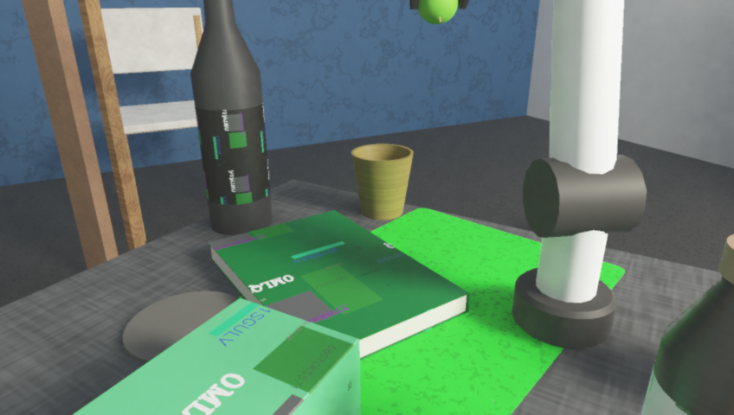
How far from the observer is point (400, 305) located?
42.6cm

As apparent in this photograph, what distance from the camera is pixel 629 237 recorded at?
200.0cm

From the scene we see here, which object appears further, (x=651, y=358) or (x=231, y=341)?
(x=651, y=358)

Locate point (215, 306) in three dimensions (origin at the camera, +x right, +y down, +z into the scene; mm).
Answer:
(-137, 89, 455)

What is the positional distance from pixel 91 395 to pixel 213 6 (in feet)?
1.261

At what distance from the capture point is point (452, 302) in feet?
1.435

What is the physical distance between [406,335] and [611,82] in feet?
0.813

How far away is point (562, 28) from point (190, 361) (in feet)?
1.100

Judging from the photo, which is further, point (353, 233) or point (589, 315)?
point (353, 233)

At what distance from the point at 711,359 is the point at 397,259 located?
1.047ft

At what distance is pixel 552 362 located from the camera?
1.276 feet

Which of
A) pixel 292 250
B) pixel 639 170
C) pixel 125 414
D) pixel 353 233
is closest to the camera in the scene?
pixel 125 414

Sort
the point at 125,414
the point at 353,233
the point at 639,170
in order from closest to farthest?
the point at 125,414 < the point at 639,170 < the point at 353,233

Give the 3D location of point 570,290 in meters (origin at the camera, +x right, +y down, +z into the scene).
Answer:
(0.161, 0.066, 0.399)

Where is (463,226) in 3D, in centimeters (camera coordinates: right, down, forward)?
(11.9, 2.3, 62.3)

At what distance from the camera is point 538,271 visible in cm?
42.0

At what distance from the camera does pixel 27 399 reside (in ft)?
1.169

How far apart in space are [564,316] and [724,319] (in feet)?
0.642

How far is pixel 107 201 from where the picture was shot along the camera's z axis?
2.392 metres

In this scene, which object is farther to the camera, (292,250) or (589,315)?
(292,250)

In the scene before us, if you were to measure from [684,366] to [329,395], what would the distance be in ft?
0.592

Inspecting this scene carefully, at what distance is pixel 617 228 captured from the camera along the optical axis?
0.380 meters

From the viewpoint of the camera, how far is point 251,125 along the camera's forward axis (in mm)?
565
